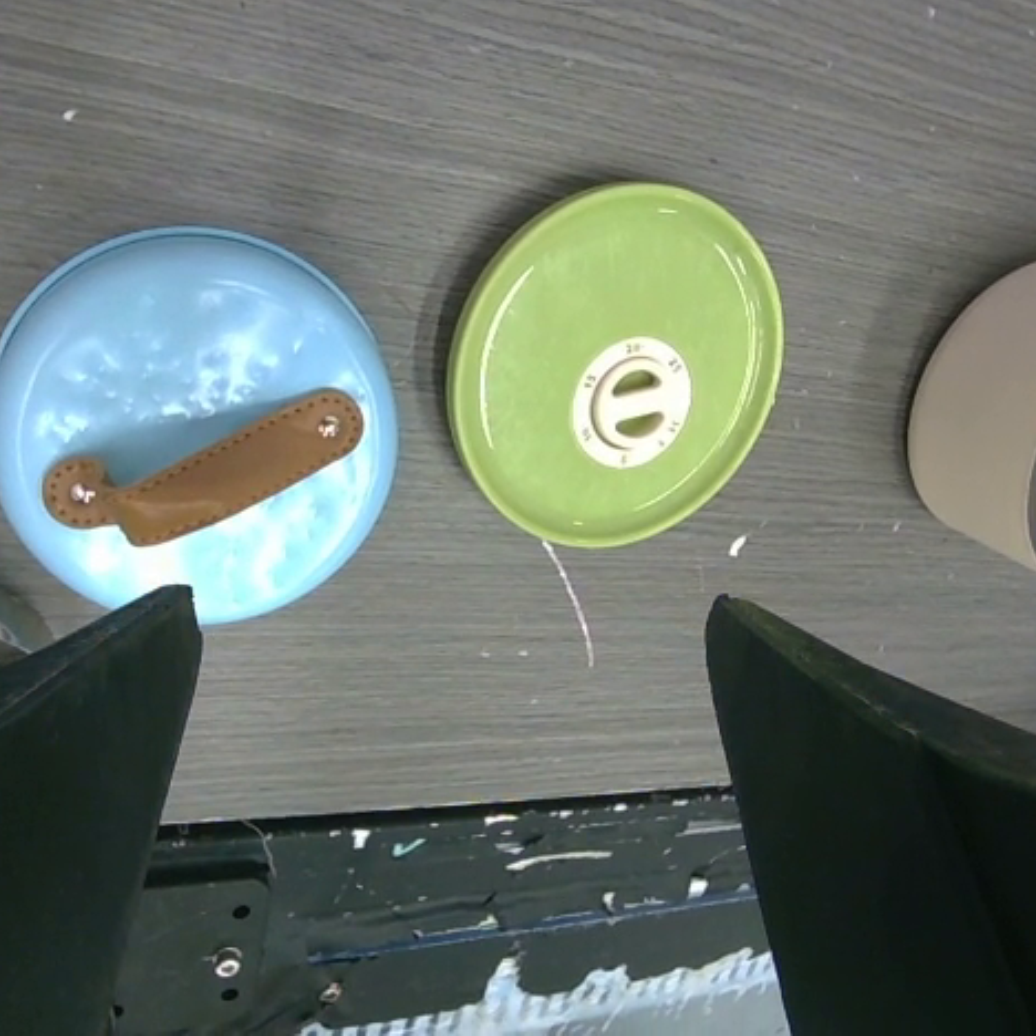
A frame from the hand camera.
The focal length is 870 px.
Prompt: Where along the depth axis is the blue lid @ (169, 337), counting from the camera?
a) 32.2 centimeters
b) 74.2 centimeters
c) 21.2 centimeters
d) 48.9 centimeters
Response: c)

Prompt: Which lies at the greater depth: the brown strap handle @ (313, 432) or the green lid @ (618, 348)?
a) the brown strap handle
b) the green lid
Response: b)

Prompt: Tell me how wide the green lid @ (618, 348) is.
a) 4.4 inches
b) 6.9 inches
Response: a)

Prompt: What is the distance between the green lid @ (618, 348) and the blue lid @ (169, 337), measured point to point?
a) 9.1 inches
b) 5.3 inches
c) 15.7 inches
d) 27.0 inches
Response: b)

